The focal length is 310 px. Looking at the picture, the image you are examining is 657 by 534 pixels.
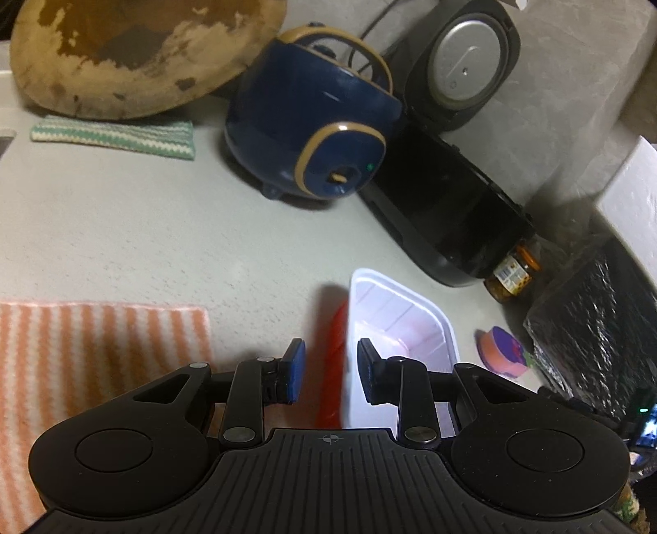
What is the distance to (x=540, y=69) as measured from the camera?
49.2 cm

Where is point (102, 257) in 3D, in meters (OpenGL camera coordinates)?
(-0.181, 0.010, -0.194)

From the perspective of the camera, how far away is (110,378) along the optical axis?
13.9 cm

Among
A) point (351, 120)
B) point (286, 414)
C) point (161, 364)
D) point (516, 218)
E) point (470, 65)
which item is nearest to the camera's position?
point (161, 364)

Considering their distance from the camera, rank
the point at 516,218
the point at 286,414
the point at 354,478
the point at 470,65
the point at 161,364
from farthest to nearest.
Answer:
the point at 470,65 → the point at 516,218 → the point at 286,414 → the point at 161,364 → the point at 354,478

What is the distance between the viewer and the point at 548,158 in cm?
52.8

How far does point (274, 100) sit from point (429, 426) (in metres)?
0.331

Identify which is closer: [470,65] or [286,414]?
[286,414]

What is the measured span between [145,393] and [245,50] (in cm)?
42.1

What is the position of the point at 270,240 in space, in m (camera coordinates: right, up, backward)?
(-0.063, 0.033, -0.325)

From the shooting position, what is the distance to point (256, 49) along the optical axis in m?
0.329

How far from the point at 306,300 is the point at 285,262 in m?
0.049

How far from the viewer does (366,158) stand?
1.141ft

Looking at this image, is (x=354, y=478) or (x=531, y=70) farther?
(x=531, y=70)

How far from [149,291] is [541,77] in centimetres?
87.0

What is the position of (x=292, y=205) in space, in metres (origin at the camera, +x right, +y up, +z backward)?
(-0.049, 0.086, -0.397)

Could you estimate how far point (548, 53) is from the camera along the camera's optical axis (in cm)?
46.3

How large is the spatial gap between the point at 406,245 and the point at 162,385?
0.439 metres

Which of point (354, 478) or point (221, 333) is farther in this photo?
point (221, 333)

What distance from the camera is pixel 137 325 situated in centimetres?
17.4

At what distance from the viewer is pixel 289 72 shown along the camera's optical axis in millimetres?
276

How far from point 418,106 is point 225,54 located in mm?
372

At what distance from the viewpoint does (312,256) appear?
1.124 feet
